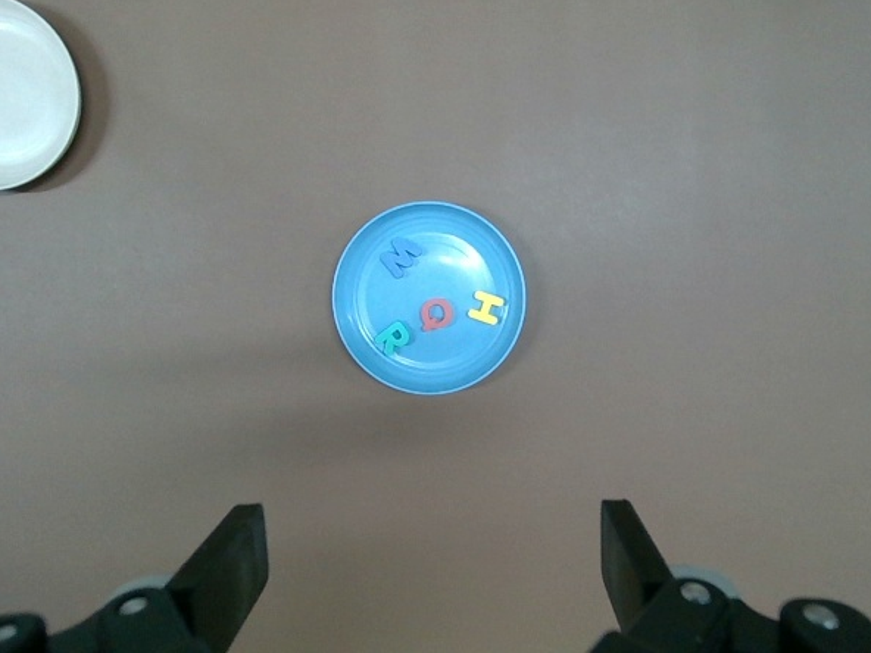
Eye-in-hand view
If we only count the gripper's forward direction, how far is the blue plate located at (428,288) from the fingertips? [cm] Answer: 44.1
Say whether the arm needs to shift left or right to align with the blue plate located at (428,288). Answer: left
